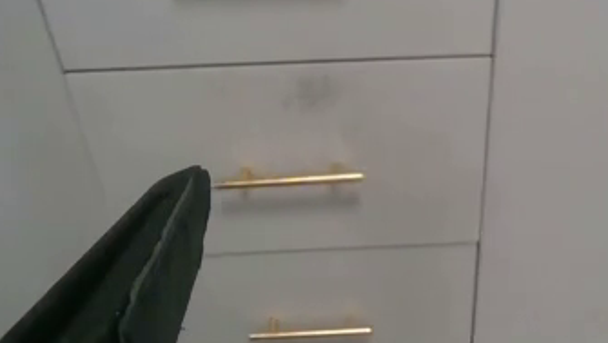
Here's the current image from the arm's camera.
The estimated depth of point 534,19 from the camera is 518 millimetres.
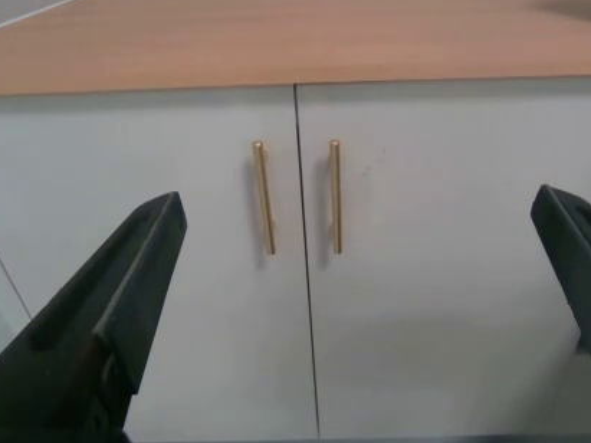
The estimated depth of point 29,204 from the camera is 543 millimetres.
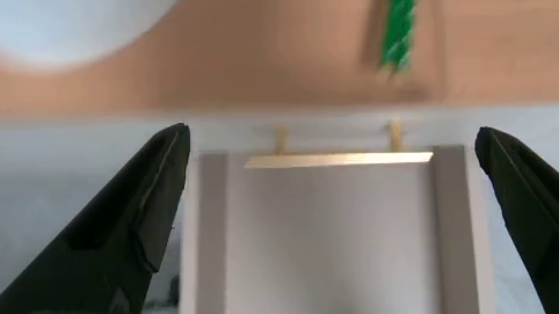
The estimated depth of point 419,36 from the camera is 175 millimetres.
